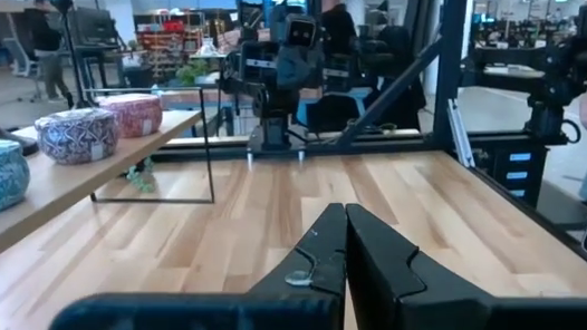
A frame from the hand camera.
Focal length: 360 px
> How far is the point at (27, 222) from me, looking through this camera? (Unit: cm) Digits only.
23.6
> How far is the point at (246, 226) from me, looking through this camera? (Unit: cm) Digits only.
49.9
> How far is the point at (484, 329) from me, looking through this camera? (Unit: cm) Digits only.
3.5
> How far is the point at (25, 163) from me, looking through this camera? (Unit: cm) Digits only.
25.5
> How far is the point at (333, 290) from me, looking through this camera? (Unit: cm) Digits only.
6.0
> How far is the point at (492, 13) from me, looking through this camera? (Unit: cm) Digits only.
363.1
